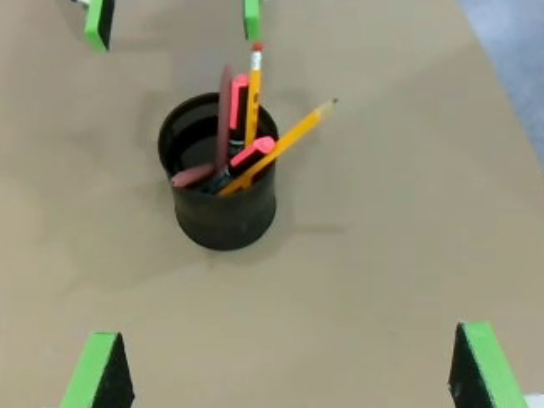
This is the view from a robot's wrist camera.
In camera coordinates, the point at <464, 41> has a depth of 58.2 cm.
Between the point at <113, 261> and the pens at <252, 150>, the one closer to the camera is the pens at <252, 150>.
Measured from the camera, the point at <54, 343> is 44.4 cm away.
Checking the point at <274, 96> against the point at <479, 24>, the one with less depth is the point at <274, 96>.
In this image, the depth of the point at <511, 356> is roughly 44.4 cm.
